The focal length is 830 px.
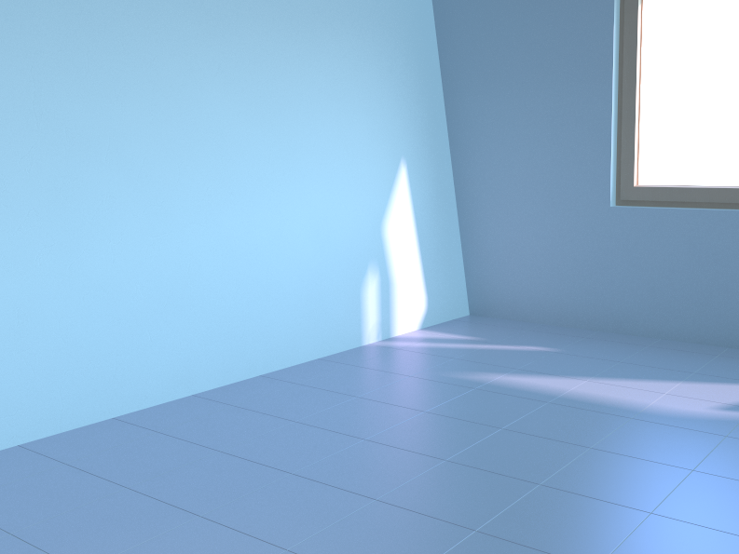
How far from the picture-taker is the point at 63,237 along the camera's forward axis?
3.13 metres

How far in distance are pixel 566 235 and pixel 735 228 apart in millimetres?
928

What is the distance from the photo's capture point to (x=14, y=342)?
3.02 m

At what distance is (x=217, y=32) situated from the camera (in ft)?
12.2

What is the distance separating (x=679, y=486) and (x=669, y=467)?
0.50 ft

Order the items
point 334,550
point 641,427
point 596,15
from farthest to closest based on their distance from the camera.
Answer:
point 596,15 > point 641,427 > point 334,550

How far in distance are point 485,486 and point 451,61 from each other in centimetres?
315

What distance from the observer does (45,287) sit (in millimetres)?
3091

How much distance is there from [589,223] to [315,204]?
1587 mm

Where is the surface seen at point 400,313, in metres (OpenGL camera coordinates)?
(0.17, -0.21, -4.69)

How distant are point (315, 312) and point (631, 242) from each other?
1774 mm

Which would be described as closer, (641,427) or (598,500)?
(598,500)

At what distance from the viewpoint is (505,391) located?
3596 millimetres

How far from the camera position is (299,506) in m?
2.49

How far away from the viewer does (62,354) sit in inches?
125

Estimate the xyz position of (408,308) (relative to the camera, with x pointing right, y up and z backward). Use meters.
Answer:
(0.23, -0.18, -4.75)

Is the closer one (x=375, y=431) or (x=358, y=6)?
(x=375, y=431)

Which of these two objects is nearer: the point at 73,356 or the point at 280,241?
the point at 73,356

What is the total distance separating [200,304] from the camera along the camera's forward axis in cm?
364

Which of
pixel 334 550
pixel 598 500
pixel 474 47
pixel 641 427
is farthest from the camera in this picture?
pixel 474 47

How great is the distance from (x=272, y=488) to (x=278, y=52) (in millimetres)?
2238

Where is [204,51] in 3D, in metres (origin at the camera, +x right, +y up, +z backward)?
(-0.73, 1.00, -3.65)

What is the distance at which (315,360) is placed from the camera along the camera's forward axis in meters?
4.18
